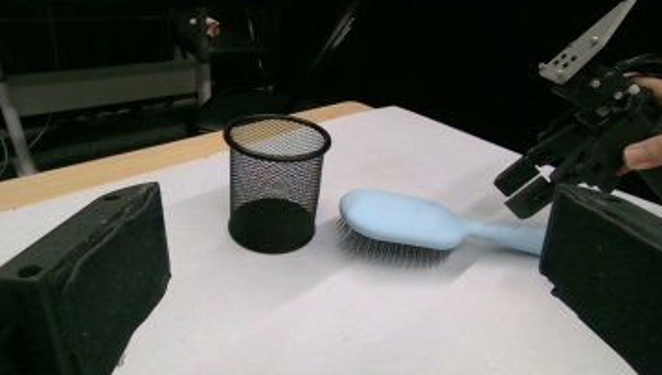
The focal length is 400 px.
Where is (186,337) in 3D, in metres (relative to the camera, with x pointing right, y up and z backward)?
(-0.100, -0.103, -0.270)

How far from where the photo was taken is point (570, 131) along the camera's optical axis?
37.2cm

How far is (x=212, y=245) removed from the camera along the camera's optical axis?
0.356 m

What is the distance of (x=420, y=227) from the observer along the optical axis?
35.5 centimetres

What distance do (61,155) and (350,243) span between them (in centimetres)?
174.8

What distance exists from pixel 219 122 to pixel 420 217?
2.930 feet

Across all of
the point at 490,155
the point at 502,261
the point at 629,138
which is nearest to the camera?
the point at 629,138

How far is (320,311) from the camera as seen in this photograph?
0.304m

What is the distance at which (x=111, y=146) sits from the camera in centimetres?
179.7

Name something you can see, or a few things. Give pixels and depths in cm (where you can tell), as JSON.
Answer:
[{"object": "mesh cup", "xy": [276, 181]}, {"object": "hairbrush", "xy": [418, 225], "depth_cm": 35.7}]

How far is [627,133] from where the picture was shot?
313 millimetres

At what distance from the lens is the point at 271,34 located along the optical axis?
220.6cm

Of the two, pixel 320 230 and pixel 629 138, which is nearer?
pixel 629 138

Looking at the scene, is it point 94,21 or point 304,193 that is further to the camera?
point 94,21

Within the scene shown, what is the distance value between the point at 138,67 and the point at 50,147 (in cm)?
54.1

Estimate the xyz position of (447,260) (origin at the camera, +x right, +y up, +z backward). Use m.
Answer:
(0.111, -0.069, -0.377)

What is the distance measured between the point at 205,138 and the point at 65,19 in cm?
161.9

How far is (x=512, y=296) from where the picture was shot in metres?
0.344
